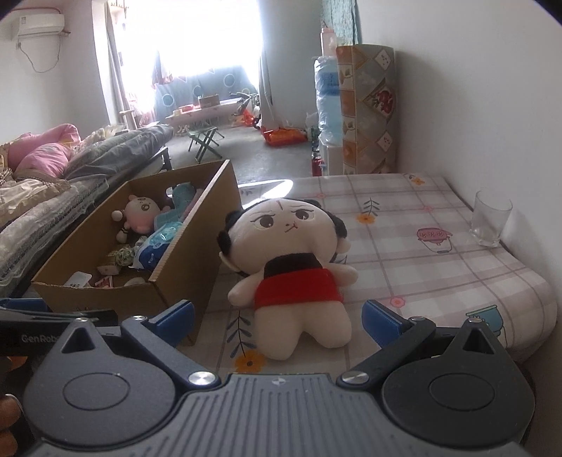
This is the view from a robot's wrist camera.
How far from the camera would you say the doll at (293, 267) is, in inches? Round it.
10 in.
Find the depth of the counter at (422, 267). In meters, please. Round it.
0.30 m.
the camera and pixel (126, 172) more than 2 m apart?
No.
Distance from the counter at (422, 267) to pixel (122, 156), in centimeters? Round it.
116 cm.
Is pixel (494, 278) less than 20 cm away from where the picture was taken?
No.
